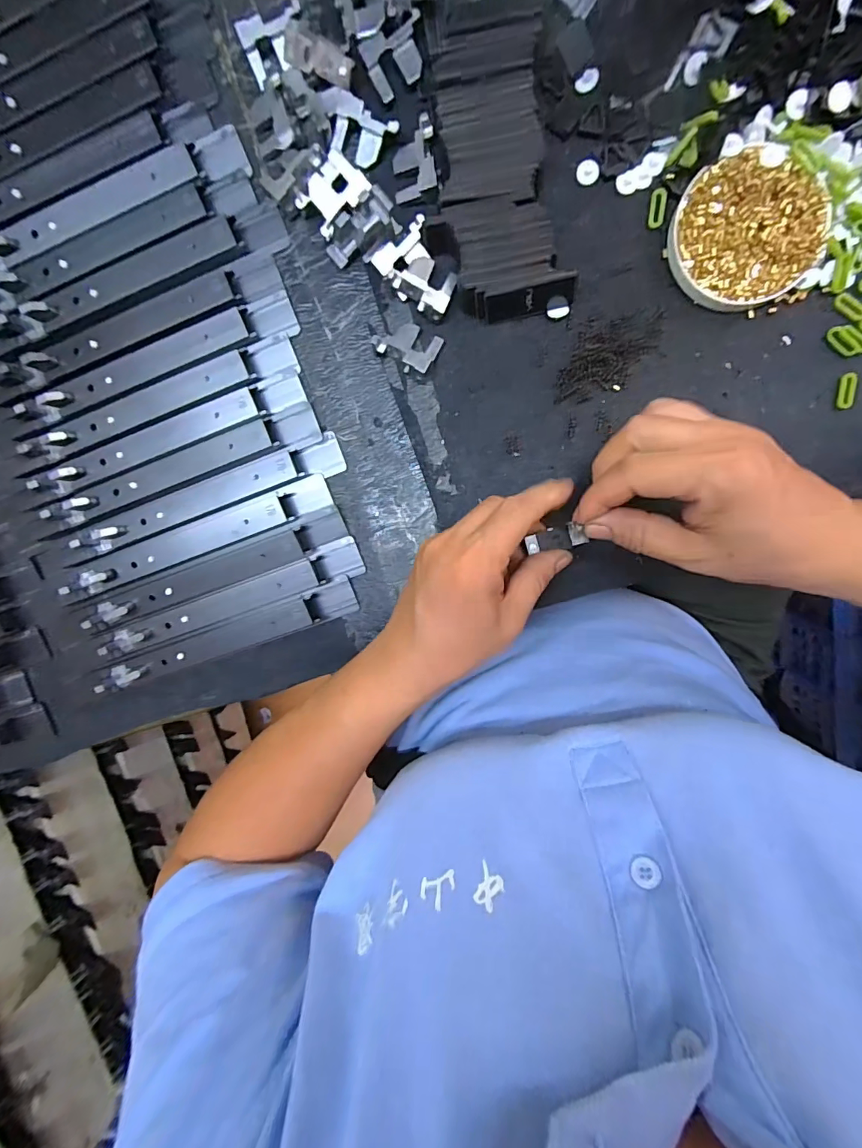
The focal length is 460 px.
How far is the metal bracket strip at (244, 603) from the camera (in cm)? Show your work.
Edges: (101, 655), (359, 554)
True span: about 17.3 cm
Apparent span = sqrt((359 - 101)^2 + (655 - 554)^2) = 277 px
Distance = focal length * true span / apparent span = 460 * 17.3 / 277 = 28.7 cm
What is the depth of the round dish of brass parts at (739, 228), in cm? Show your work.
Edges: (750, 145), (750, 309)
True span: about 8.8 cm
Apparent span = 309 - 145 = 164 px
Distance = focal length * true span / apparent span = 460 * 8.8 / 164 = 24.7 cm
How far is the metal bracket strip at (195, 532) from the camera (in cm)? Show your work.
Edges: (59, 594), (327, 489)
True span: about 18.0 cm
Apparent span = sqrt((327 - 59)^2 + (594 - 489)^2) = 288 px
Distance = focal length * true span / apparent span = 460 * 18.0 / 288 = 28.8 cm
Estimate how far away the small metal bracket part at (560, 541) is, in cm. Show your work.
Edges: (524, 548), (585, 534)
True span: about 3.5 cm
Apparent span = sqrt((585 - 524)^2 + (548 - 534)^2) = 63 px
Distance = focal length * true span / apparent span = 460 * 3.5 / 63 = 25.6 cm
